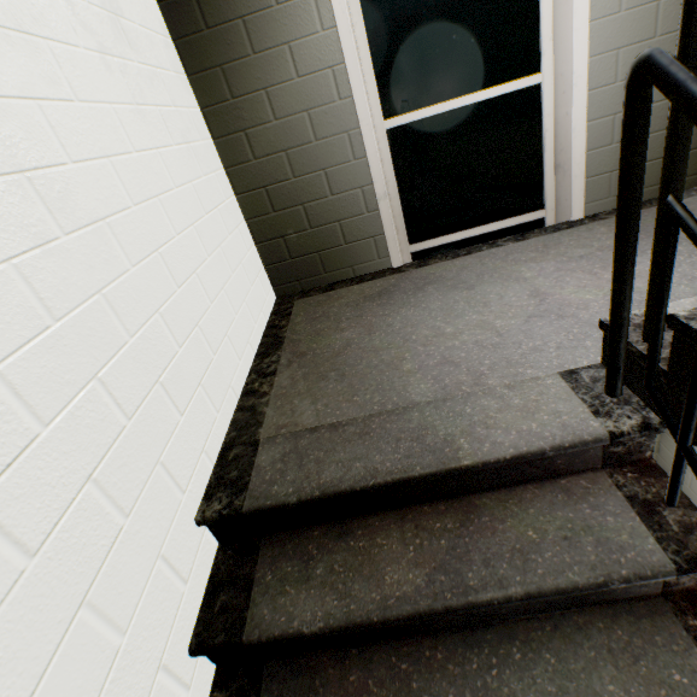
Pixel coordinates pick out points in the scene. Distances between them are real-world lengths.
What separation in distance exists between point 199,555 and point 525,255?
2.26 meters

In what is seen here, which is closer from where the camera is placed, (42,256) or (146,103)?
(42,256)

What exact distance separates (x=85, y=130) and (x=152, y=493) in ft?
3.78

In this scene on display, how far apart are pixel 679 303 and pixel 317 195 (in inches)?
78.4

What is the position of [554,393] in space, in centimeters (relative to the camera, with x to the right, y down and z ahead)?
(72, 16, 134)

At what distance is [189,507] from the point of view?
1.32 m

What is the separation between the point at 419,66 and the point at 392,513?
249cm

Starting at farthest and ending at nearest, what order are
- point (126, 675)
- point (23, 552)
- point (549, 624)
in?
point (549, 624)
point (126, 675)
point (23, 552)

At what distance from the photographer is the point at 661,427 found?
1.13 meters

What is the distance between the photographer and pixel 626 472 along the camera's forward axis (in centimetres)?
122

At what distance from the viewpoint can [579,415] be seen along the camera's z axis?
48.6 inches

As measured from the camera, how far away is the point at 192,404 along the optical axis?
1471 mm

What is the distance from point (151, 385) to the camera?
126cm

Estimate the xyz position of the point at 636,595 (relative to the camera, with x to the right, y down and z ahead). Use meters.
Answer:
(0.81, 0.69, 1.09)

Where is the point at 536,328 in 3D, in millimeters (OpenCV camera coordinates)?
(827, -89, 1679)

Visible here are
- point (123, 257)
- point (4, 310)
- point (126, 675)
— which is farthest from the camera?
point (123, 257)

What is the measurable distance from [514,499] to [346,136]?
2154 mm

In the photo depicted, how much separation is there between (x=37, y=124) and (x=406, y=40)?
6.80 ft

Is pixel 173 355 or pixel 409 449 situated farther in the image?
pixel 173 355

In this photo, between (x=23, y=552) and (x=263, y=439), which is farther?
(x=263, y=439)

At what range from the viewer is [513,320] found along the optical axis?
5.85 ft

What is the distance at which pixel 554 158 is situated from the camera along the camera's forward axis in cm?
254

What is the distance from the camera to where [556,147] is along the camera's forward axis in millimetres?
2480
